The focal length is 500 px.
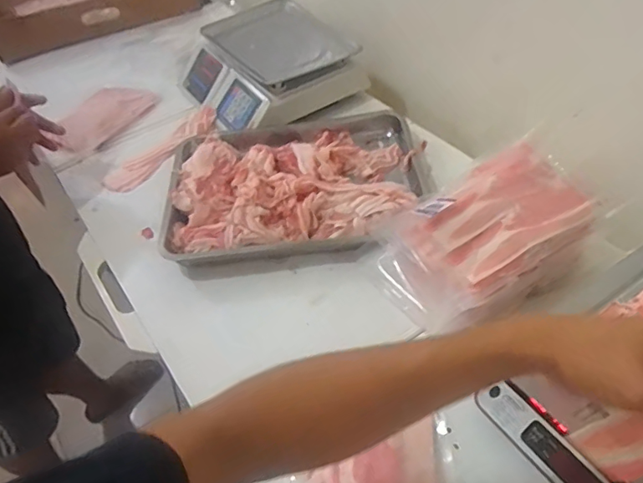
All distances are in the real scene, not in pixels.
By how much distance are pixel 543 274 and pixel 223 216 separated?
494 mm

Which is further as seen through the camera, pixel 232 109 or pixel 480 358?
pixel 232 109

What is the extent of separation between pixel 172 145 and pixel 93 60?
66.8 cm

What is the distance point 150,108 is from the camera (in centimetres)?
118.1

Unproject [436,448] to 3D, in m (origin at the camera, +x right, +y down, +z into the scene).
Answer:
(0.132, 0.237, 0.567)

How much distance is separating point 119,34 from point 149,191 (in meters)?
0.750

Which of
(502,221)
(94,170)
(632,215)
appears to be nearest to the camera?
(502,221)

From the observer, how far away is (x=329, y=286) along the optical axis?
0.762m

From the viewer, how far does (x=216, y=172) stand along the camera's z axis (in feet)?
2.831

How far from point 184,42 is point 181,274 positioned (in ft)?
2.537

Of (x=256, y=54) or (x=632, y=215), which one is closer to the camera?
(x=632, y=215)

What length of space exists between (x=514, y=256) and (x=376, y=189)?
0.277 meters

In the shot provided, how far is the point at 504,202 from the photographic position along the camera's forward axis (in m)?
0.682

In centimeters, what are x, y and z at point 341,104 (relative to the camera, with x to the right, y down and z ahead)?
(4.3, -28.9, 107.9)

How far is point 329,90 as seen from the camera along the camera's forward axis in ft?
3.503

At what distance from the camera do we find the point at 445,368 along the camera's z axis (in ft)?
1.157

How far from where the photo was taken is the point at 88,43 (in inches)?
59.18

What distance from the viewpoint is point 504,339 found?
33.6 cm

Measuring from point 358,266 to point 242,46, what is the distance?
26.68 inches

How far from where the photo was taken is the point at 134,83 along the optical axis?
1.257 meters

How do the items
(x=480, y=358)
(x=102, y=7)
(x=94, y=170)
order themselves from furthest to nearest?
(x=102, y=7) > (x=94, y=170) > (x=480, y=358)

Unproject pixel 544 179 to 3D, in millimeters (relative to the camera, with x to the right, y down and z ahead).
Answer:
(318, -89, 715)
